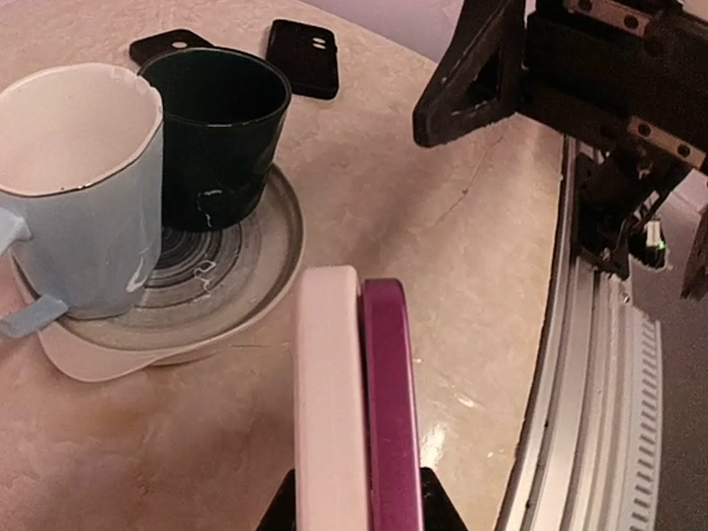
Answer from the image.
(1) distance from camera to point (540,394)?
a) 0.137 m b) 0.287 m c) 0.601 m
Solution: b
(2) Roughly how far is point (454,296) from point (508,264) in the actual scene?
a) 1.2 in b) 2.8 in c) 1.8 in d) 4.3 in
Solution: b
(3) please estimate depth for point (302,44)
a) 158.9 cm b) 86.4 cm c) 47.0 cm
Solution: c
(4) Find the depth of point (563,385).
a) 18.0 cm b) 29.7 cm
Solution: b
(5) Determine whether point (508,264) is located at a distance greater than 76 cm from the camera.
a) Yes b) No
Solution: b
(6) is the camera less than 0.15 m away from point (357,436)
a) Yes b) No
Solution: a
